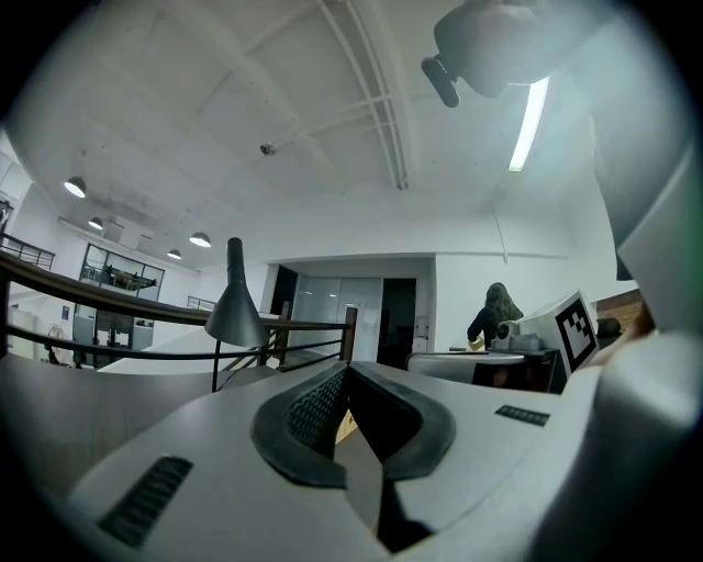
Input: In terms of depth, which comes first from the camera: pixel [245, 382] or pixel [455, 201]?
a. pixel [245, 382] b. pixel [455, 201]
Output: a
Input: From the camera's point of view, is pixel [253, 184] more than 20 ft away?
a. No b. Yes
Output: a
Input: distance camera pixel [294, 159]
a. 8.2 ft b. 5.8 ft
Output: a
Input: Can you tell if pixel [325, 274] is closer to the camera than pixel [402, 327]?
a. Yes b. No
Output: b
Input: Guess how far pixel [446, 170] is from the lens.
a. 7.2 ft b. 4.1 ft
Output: a
